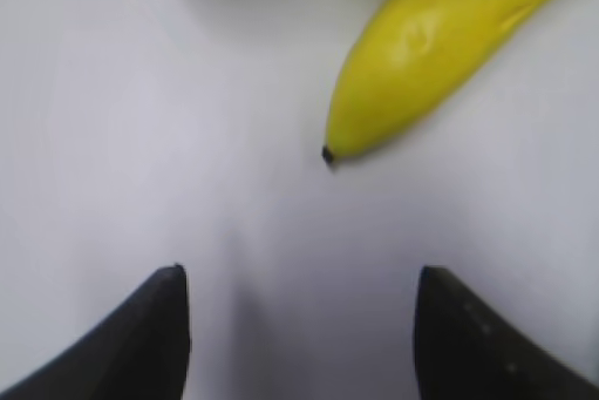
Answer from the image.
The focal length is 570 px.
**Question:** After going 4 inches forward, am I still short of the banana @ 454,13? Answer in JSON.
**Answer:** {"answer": false}

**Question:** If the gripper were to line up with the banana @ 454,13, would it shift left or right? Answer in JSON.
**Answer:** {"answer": "right"}

